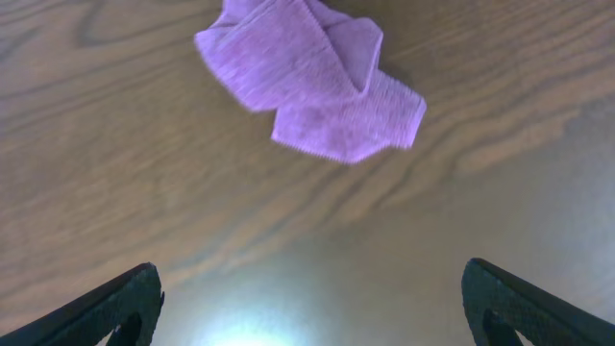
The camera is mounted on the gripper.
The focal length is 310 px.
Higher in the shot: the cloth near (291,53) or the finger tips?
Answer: the cloth near (291,53)
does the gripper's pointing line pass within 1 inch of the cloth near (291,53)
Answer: no
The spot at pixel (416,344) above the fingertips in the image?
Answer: no
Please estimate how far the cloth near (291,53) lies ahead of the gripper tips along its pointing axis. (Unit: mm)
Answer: 177
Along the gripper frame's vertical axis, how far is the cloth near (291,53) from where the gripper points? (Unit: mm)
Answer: up 55
